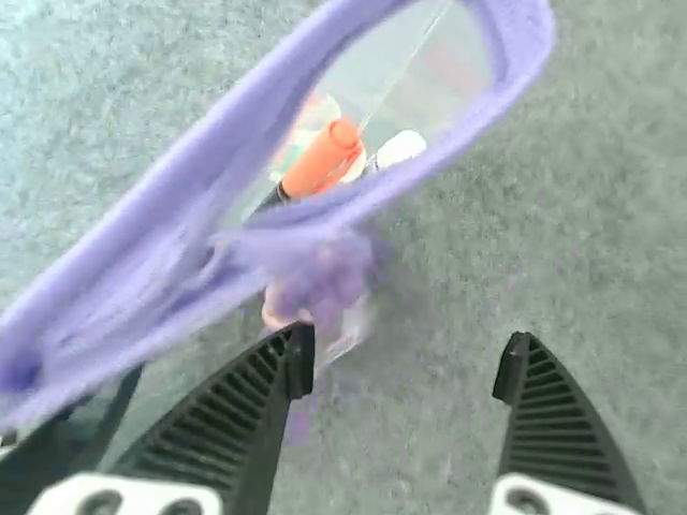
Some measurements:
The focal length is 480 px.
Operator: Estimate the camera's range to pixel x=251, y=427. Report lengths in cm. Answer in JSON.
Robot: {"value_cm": 9.0}
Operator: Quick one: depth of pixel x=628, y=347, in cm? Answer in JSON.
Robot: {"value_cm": 28.3}
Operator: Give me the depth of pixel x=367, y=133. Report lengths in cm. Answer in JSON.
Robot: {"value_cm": 29.8}
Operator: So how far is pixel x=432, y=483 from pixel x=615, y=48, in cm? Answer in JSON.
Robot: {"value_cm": 28.7}
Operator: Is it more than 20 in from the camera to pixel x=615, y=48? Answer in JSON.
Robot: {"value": false}
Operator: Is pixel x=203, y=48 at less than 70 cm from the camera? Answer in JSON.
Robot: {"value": true}
